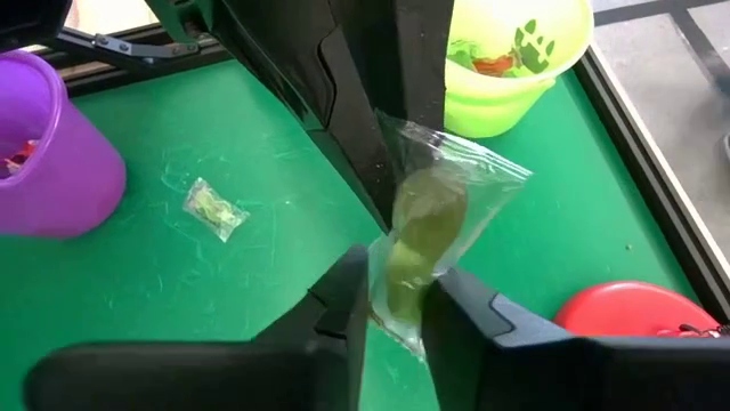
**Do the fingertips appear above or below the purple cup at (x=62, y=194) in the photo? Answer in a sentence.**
In the photo, the fingertips are below the purple cup at (x=62, y=194).

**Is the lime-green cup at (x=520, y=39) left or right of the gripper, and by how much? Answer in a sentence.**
For the fingers to line up with the lime-green cup at (x=520, y=39), the hand should shift 15.7 centimetres to the right.

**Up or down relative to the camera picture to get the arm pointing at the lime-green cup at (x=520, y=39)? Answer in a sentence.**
In my own camera frame, to point at the lime-green cup at (x=520, y=39) I have to go up.

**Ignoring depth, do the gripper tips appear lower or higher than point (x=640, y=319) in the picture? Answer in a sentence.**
The gripper tips are higher in the picture.

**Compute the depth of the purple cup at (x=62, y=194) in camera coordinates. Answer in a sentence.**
The purple cup at (x=62, y=194) lies at roughly 32.5 centimetres from the camera.

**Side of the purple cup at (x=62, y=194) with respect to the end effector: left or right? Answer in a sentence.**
For alignment with the purple cup at (x=62, y=194), the direction of travel is left.

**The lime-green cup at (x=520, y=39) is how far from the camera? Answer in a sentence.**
Looking through the camera, the lime-green cup at (x=520, y=39) is about 39.5 centimetres away.

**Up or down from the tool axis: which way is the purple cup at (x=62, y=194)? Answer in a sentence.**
In the gripper's frame, pointing straight at the purple cup at (x=62, y=194) requires the gripper to move down.

